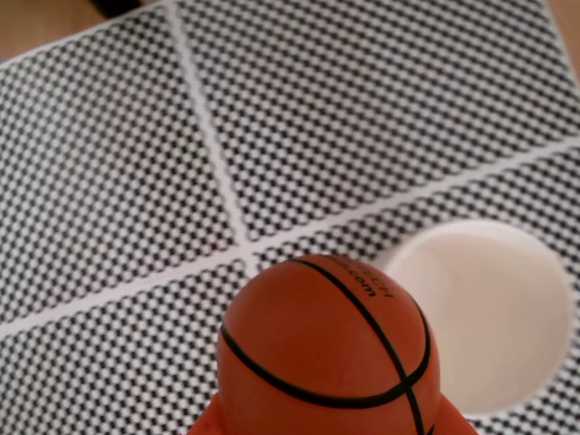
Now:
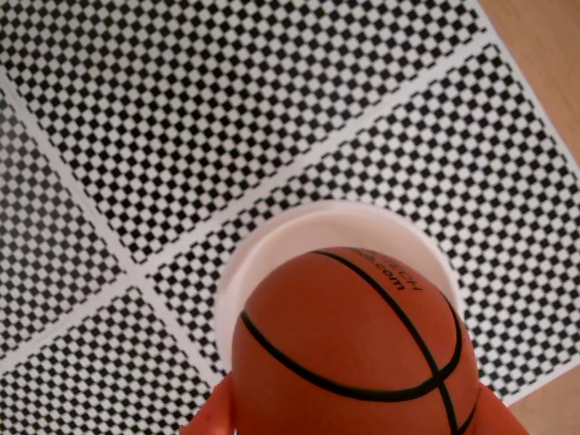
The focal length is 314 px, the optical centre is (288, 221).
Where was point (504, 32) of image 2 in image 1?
out of view
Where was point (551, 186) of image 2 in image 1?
out of view
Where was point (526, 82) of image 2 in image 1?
out of view
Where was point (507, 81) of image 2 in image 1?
out of view
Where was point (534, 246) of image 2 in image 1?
out of view
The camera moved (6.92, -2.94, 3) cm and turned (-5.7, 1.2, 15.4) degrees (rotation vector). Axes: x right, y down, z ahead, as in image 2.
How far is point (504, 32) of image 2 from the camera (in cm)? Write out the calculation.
In image 1: out of view, so can't triangulate
Depth ≈ 19.0 cm
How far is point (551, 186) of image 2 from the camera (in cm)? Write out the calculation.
In image 1: out of view, so can't triangulate
Depth ≈ 20.0 cm
